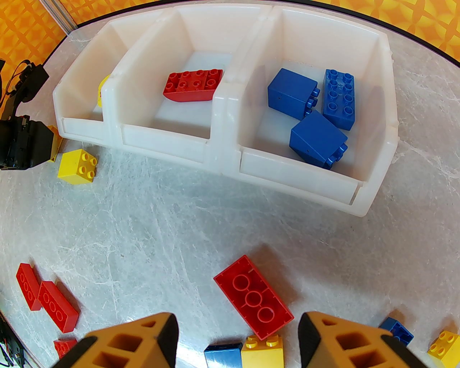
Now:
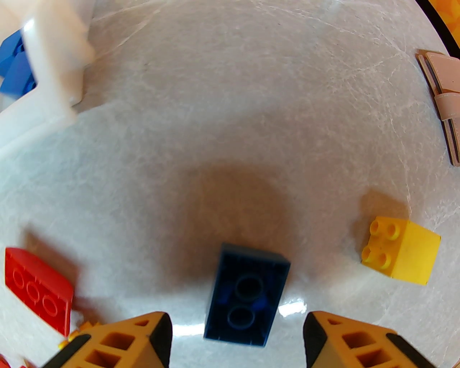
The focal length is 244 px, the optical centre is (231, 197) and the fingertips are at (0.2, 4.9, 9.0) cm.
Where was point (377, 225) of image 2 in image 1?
[444, 334]
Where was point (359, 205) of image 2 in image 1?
[441, 322]
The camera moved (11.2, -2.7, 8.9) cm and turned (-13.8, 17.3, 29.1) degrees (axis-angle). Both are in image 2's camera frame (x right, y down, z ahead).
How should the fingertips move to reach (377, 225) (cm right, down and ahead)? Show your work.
Match in image 1: (444, 334)
Lens distortion: too large to triangulate
Depth ~ 12.3 cm
Right of the camera ~ 8.6 cm
Down from the camera ~ 1.6 cm
From the fingertips = (right, down, depth) - fingertips = (8.6, 1.6, 12.3) - (0.2, 4.9, 9.0) = (8.4, -3.3, 3.3) cm
Between the fingers? no
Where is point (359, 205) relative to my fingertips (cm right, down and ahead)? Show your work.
Match in image 1: (441, 322)
Lens distortion: too large to triangulate
Depth ~ 12.9 cm
Right of the camera ~ 7.6 cm
Down from the camera ~ 0.5 cm
From the fingertips = (right, down, depth) - fingertips = (7.6, 0.5, 12.9) - (0.2, 4.9, 9.0) = (7.4, -4.4, 3.9) cm
Between the fingers? no
